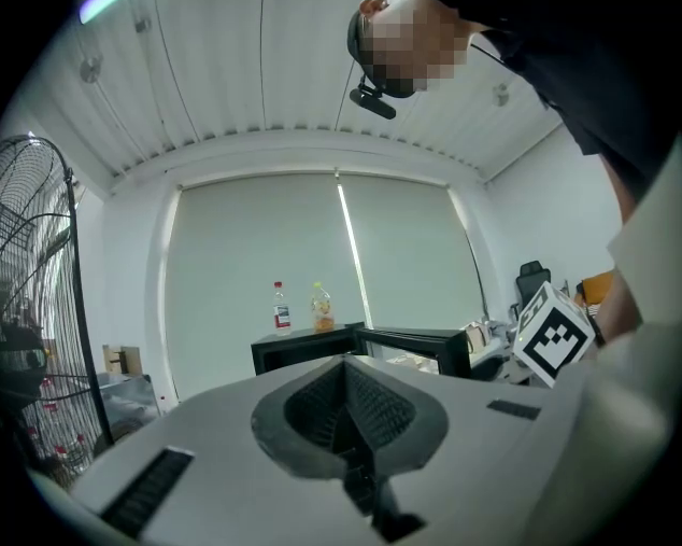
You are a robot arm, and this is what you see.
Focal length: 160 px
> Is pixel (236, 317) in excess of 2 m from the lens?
No.
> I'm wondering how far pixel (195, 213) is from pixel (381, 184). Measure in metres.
Around 2.02 m.
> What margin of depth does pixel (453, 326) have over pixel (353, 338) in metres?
Around 0.95 m.
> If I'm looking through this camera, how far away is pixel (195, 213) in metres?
Around 1.22 m.
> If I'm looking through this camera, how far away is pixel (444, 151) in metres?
Around 1.80 m.
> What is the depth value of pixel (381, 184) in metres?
Around 1.76 m.
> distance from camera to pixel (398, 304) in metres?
Around 1.43 m.
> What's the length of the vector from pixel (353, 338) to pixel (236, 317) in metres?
Around 1.04 m.
